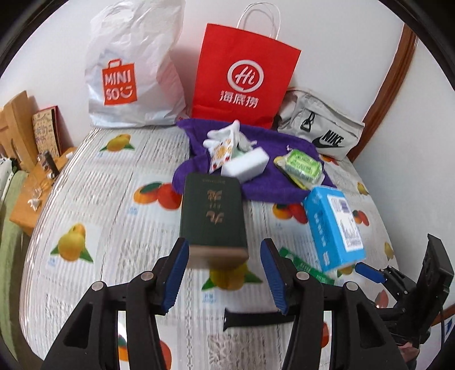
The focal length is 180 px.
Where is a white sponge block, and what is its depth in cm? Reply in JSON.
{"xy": [246, 166], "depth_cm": 28.0}
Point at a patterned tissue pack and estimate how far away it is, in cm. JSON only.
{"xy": [220, 152], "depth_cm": 32.0}
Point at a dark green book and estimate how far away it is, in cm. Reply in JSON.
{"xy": [213, 212], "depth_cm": 21.0}
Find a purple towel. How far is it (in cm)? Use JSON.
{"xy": [264, 188], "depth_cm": 29.5}
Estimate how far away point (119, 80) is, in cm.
24.3
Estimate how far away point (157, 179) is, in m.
0.296
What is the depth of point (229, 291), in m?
0.213
